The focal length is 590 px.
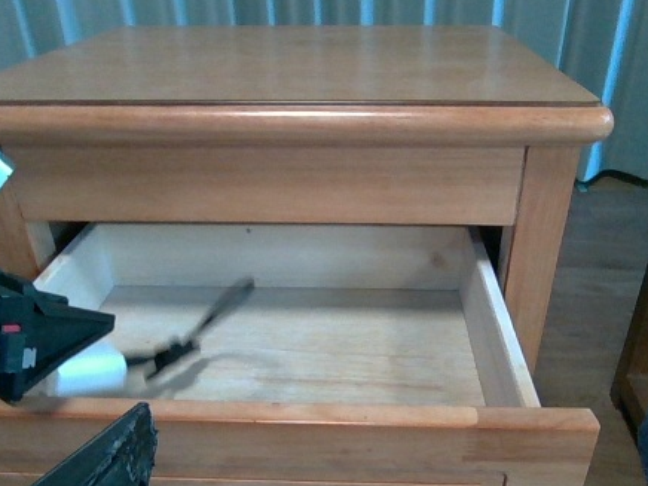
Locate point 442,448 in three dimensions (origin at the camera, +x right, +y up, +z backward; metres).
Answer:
(0.055, -0.096, -0.269)

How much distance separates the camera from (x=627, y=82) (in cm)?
149.3

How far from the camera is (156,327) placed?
51.8 cm

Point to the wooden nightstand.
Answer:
(262, 72)

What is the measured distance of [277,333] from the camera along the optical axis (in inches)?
19.87

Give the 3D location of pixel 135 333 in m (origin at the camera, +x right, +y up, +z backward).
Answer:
(-0.162, -0.079, -0.510)

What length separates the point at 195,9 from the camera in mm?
1529

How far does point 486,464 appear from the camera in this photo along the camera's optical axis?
272 millimetres

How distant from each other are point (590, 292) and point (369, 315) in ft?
2.519

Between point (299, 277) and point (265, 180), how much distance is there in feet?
0.495

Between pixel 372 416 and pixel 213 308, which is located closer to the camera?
pixel 372 416

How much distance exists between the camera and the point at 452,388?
434 mm

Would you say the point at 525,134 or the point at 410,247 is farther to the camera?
the point at 410,247

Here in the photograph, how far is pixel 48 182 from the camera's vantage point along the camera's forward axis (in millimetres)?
444

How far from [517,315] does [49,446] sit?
34.7 cm

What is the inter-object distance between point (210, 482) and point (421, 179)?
24.5 cm

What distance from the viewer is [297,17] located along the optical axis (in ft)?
5.002

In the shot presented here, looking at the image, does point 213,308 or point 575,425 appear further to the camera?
point 213,308
